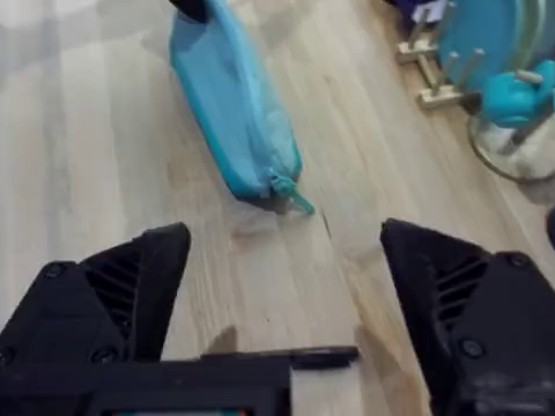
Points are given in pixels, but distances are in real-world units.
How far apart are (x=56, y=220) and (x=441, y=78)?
0.405 meters

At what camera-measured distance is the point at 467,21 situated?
429mm

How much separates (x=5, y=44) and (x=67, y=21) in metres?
0.072

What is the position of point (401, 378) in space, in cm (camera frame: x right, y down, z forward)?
(10.1, 13.9, 34.5)

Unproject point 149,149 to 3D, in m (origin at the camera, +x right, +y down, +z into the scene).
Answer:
(-0.129, -0.059, 0.428)

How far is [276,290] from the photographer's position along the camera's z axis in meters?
0.372

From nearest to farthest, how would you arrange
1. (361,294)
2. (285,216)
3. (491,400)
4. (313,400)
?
(491,400) < (313,400) < (361,294) < (285,216)

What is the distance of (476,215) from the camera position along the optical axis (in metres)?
0.411

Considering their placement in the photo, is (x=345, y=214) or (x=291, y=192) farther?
(x=345, y=214)

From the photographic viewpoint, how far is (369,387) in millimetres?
341

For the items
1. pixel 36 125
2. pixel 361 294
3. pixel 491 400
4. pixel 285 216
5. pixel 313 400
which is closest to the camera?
pixel 491 400

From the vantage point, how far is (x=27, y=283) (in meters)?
0.368

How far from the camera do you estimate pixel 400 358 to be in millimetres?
352

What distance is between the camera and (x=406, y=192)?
0.418m

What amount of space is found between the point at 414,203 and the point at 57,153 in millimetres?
357

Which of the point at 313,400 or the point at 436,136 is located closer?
the point at 313,400

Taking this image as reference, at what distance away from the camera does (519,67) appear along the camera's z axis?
0.396 m

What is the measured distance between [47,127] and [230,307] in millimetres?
266

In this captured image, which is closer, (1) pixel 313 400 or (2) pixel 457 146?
(1) pixel 313 400

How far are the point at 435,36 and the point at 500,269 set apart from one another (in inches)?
16.12

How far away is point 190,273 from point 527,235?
321 mm

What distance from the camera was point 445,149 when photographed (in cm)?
44.1

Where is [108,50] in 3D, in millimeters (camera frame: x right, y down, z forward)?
(-192, -180, 480)
